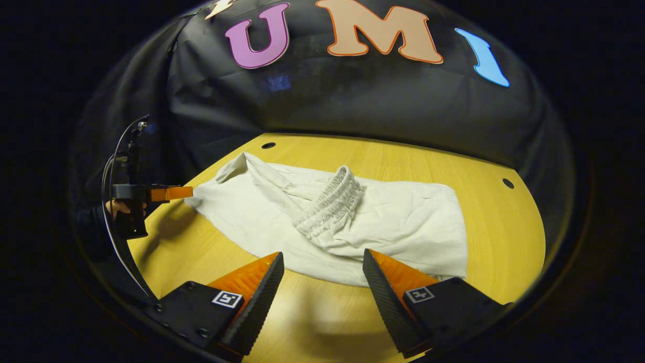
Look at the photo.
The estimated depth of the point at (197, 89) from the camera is 19.1 inches.
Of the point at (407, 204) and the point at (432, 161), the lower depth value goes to the point at (407, 204).
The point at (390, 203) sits 10.3 inches from the camera.
